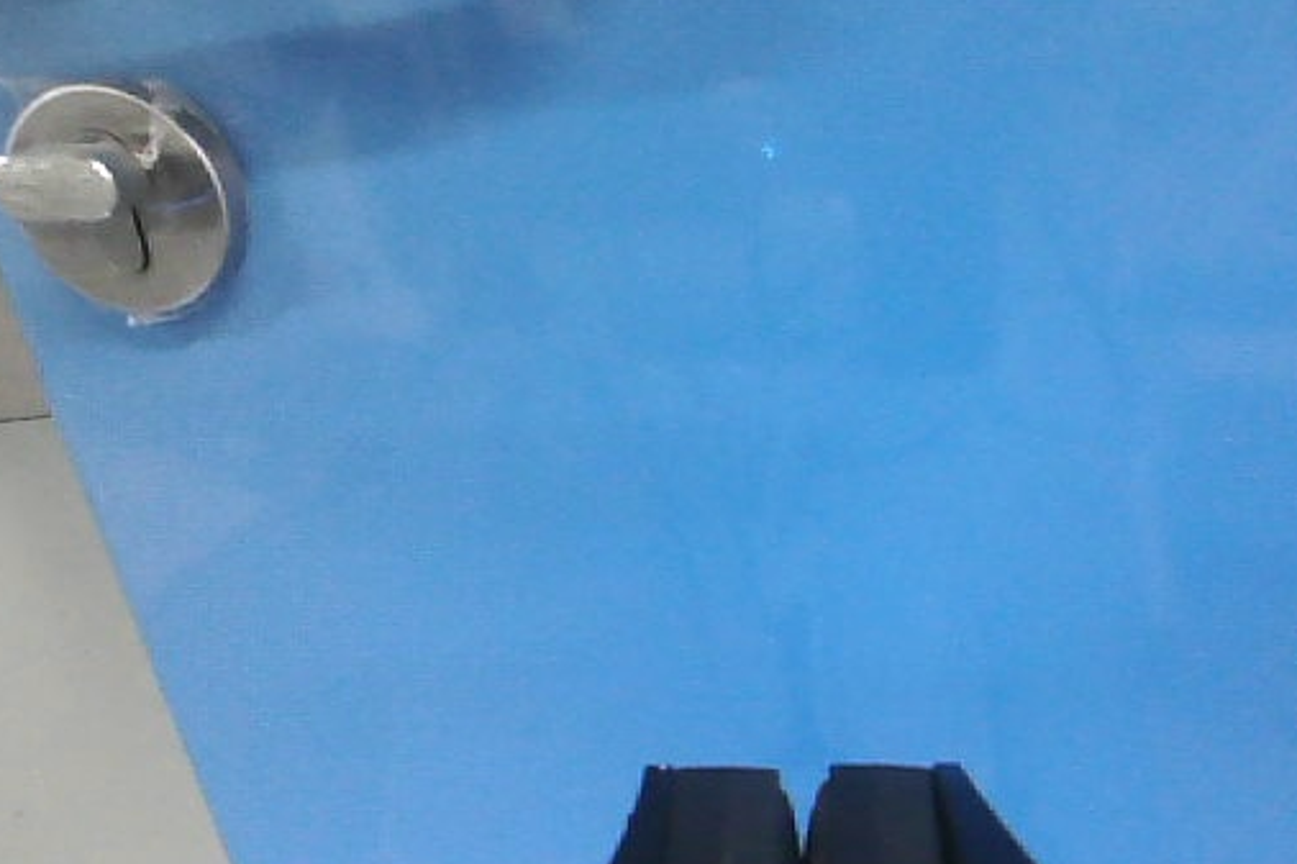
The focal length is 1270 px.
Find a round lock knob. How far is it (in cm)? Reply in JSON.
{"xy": [116, 178], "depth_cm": 28.1}
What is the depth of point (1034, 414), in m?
0.34
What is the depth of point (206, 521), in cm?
35.1
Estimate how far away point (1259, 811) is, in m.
0.39
